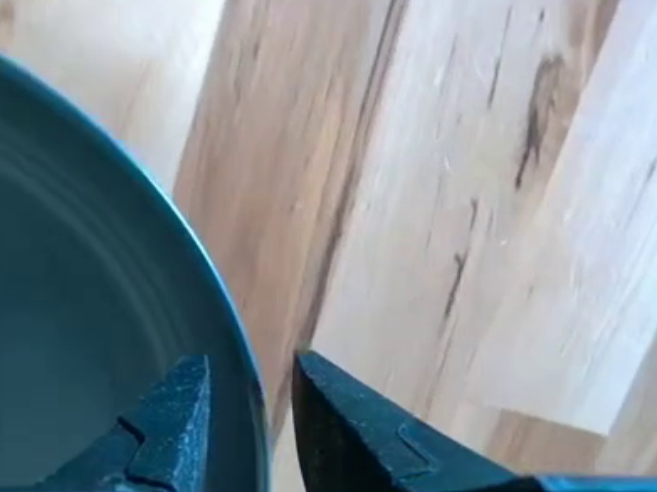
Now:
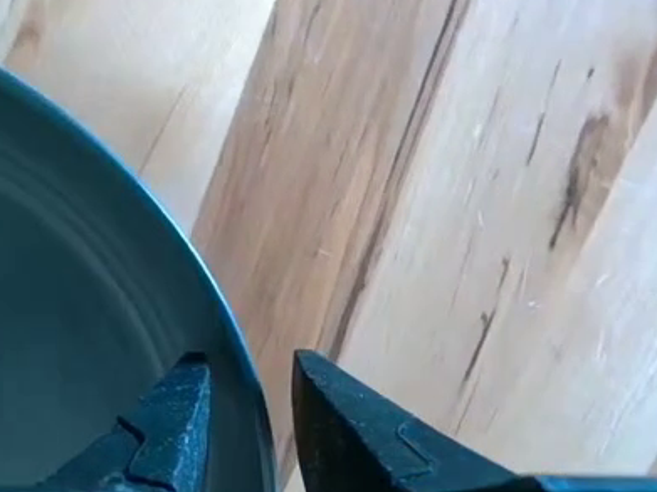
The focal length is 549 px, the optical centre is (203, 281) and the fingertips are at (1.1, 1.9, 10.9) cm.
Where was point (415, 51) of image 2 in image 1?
[373, 7]
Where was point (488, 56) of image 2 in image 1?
[442, 6]
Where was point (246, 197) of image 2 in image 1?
[220, 159]
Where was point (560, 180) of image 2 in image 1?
[520, 121]
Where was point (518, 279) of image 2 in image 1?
[488, 219]
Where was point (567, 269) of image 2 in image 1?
[534, 207]
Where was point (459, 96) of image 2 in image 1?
[418, 47]
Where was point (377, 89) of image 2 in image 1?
[339, 45]
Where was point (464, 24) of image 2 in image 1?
out of view
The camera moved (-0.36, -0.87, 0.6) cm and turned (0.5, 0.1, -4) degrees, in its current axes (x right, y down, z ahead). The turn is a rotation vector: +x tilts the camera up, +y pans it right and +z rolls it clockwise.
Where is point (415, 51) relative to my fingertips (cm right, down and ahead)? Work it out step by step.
In image 1: (373, 7)
Lens distortion: small
Without the rotation = (373, 7) rotated by (-0.5, -0.1, 4) degrees = (390, 26)
Disparity in x = 390 - 415 = -25 px
Pixels from centre = 390 - 203 = 187 px
Depth = (focal length × move right - pixels from centre × move ahead) / disparity = (549 × (-0.36) - 187 × 0.6) / (-25) = (-197.64 - 112.2) / (-25) = -309.84 / (-25) = 12.4 cm
Right of the camera = (x - centre x) × depth / focal length = (415 - 203) × 12.4 / 549 = 4.8 cm
Down from the camera = (y - centre y) × depth / focal length = (51 - 281) × 12.4 / 549 = -5.2 cm
From the fingertips = (right, down, depth) - fingertips = (4.8, -5.2, 12.4) - (1.1, 1.9, 10.9) = (3.7, -7.1, 1.5) cm
Between the fingers? no
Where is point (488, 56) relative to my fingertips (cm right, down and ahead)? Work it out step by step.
In image 1: (442, 6)
Lens distortion: small
Without the rotation = (442, 6) rotated by (-0.5, -0.1, 4) degrees = (458, 29)
Disparity in x = 458 - 488 = -30 px
Pixels from centre = 458 - 203 = 255 px
Depth = (focal length × move right - pixels from centre × move ahead) / disparity = (549 × (-0.36) - 255 × 0.6) / (-30) = (-197.64 - 153) / (-30) = -350.64 / (-30) = 11.7 cm
Right of the camera = (x - centre x) × depth / focal length = (488 - 203) × 11.7 / 549 = 6.1 cm
Down from the camera = (y - centre y) × depth / focal length = (56 - 281) × 11.7 / 549 = -4.8 cm
From the fingertips = (right, down, depth) - fingertips = (6.1, -4.8, 11.7) - (1.1, 1.9, 10.9) = (5.0, -6.7, 0.8) cm
Between the fingers? no
